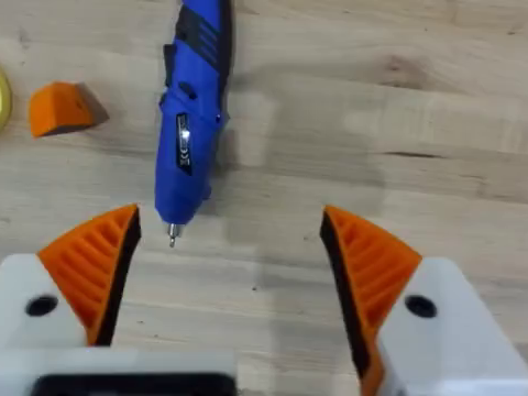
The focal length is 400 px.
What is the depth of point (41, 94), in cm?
30.3
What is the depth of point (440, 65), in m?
0.356
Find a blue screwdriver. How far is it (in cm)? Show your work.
Location: (199, 51)
Edges: (161, 120), (223, 125)
Apparent span = √((223 − 161)² + (125 − 120)²) = 62 px
Physical span ≈ 5.2 cm
Distance = focal length × physical span / apparent span = 400 × 5.2 / 62 = 33.5 cm
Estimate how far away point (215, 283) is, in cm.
39.9
